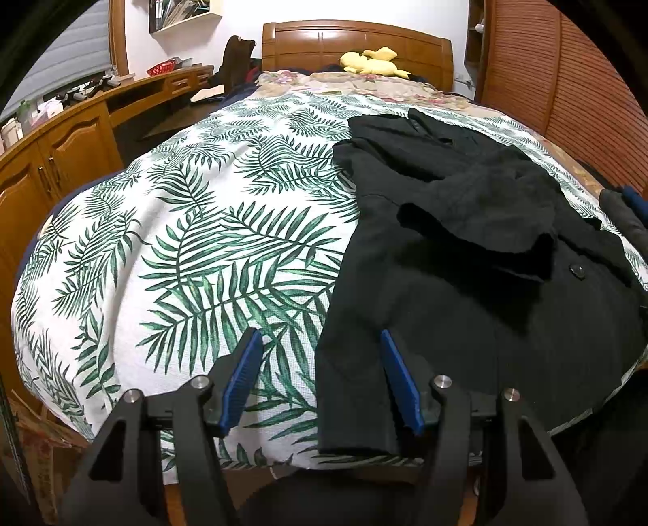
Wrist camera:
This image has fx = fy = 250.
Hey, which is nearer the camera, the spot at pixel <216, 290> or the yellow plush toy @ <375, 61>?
The spot at pixel <216, 290>.

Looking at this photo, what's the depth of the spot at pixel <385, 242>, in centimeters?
About 15.2 centimeters.

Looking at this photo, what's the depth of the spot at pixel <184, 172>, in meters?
About 0.238 meters.

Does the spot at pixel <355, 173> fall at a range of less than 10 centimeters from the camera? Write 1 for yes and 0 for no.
0

